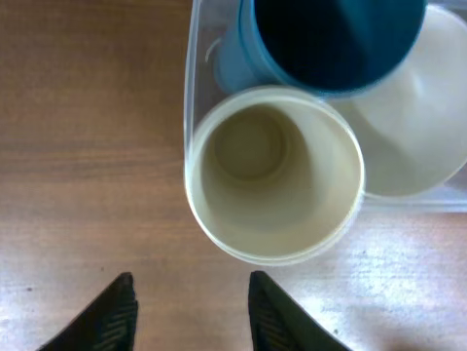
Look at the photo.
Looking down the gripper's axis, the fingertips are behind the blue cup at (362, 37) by 5 inches.
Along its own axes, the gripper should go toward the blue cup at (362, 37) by 4 inches to the right and 3 inches up.
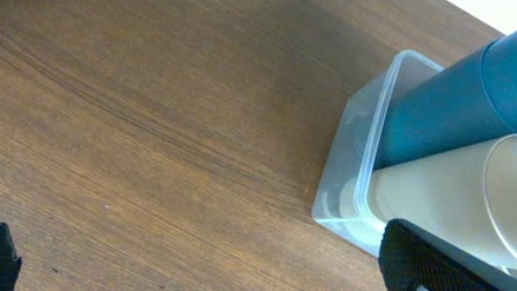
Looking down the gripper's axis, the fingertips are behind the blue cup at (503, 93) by 7 inches.
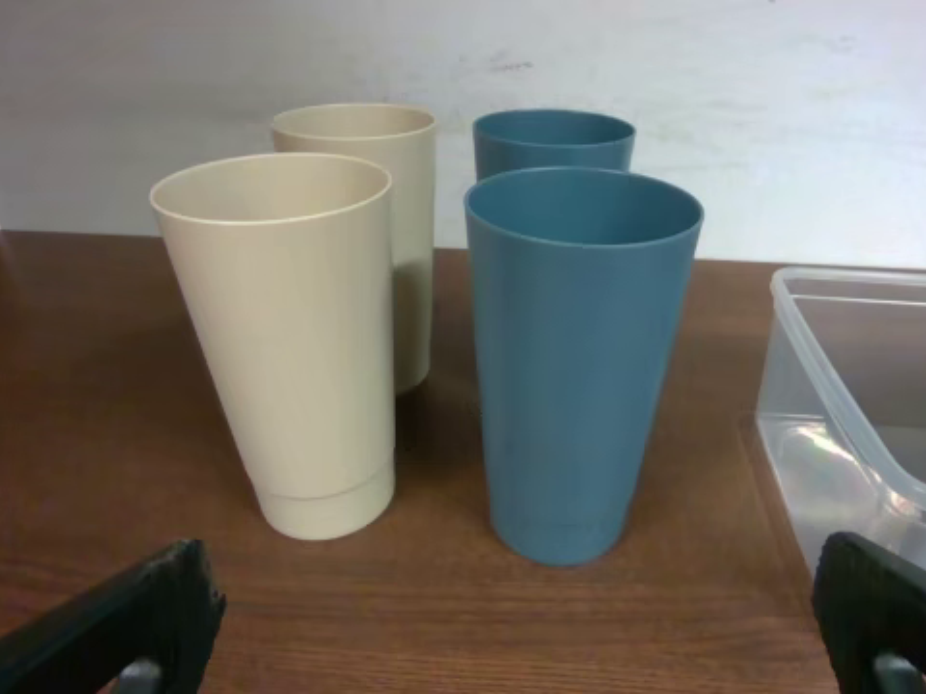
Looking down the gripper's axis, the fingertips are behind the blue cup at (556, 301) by 5 inches.
